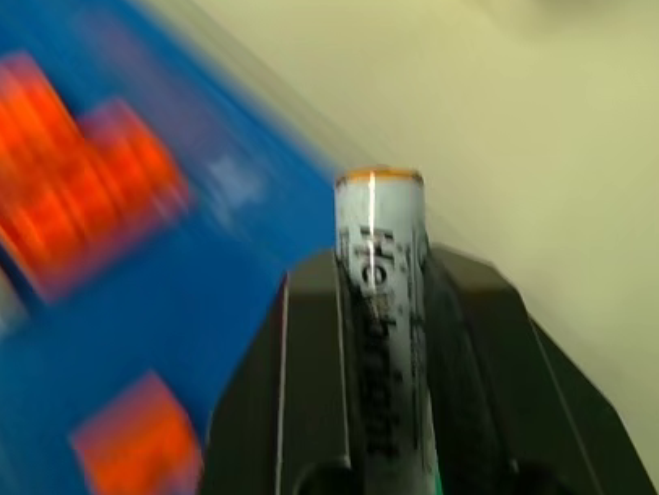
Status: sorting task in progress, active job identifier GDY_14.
Work out how far the silver-grey cylindrical battery located at <382, 331> is from the camera's viewpoint. Give it in inches. Number only.

3.5

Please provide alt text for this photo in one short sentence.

A dark gripper holds a white cylinder with black lettering and an orange rim, above a blurred blue and cream background.

Tell me how far into the scene the spot at <223, 237> sits, measured from the camera. Give it in inches. Number only.

8.9

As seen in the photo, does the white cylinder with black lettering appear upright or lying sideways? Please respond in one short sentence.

The white cylinder appears upright in the photo.

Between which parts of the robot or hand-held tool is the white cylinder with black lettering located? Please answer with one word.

Jaws

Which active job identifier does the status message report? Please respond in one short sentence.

The active job identifier is GDY_14.

